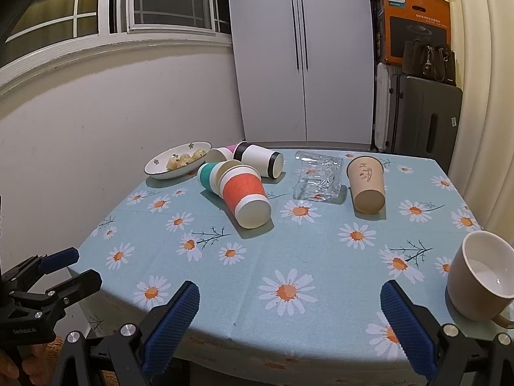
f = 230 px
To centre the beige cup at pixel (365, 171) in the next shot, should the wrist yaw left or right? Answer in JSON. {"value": "right"}
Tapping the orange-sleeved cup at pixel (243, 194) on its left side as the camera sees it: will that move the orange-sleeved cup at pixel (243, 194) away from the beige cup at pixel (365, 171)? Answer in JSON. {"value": "no"}
